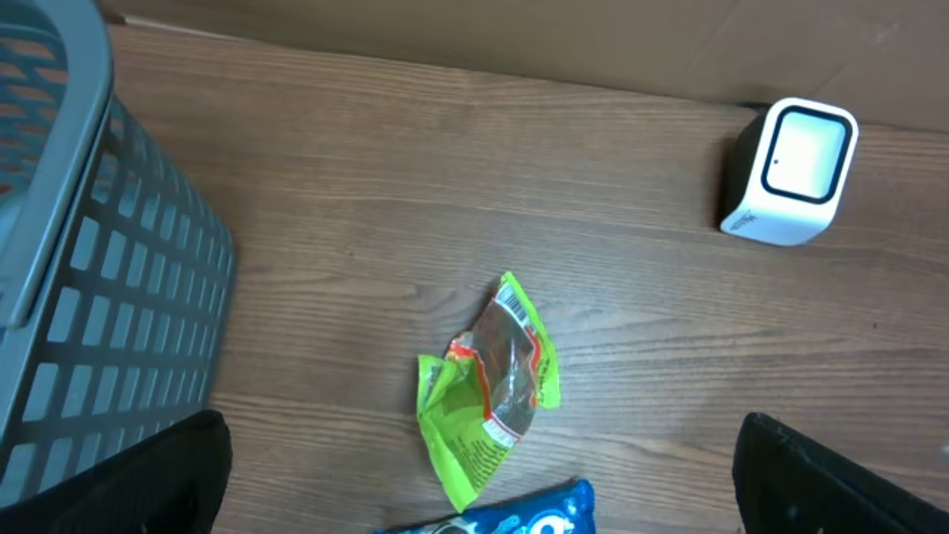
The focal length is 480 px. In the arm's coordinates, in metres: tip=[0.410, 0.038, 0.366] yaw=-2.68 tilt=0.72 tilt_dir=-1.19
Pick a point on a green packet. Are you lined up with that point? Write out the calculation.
Green packet: at (485, 386)
Where the gripper would land if it went straight down: (445, 407)
Gap right in the image ≈ 0.032 m
Gap up in the image ≈ 0.018 m
Image right, in the arm's axes = (cos(yaw), sin(yaw)) = (cos(-2.68), sin(-2.68)) = (-0.895, -0.445)
Image up, in the arm's axes = (-sin(yaw), cos(yaw)) = (0.445, -0.895)
Move = gap right × image right + gap up × image up = 0.032 × (-0.895, -0.445) + 0.018 × (0.445, -0.895) = (-0.021, -0.030) m
Goal = tip + move = (0.410, 0.038) + (-0.021, -0.030) = (0.389, 0.008) m
Distance to move = √((-0.021)² + (-0.030)²) = 0.037 m
Lined up (within 0.02 m)? 0.037 ≥ 0.02, so no
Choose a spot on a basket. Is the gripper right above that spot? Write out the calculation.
Basket: at (116, 245)
Where the gripper would land if it went straight down: (445, 407)
Gap right in the image ≈ -0.191 m
Gap up in the image ≈ 0.087 m
Image right, in the arm's axes = (cos(yaw), sin(yaw)) = (cos(-2.68), sin(-2.68)) = (-0.895, -0.445)
Image up, in the arm's axes = (-sin(yaw), cos(yaw)) = (0.445, -0.895)
Move = gap right × image right + gap up × image up = -0.191 × (-0.895, -0.445) + 0.087 × (0.445, -0.895) = (0.210, 0.007) m
Goal = tip + move = (0.410, 0.038) + (0.210, 0.007) = (0.620, 0.045) m
Distance to move = √(0.210² + 0.007²) = 0.210 m
Lined up (within 0.02 m)? 0.210 ≥ 0.02, so no
